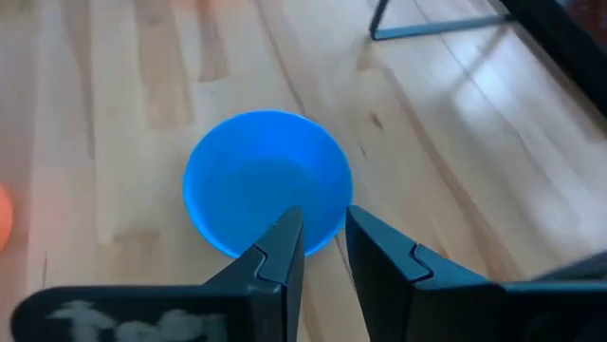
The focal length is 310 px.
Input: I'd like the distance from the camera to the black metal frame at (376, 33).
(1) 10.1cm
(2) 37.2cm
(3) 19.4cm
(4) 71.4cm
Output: (2) 37.2cm
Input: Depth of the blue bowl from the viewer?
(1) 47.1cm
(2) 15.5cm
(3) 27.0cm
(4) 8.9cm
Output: (3) 27.0cm
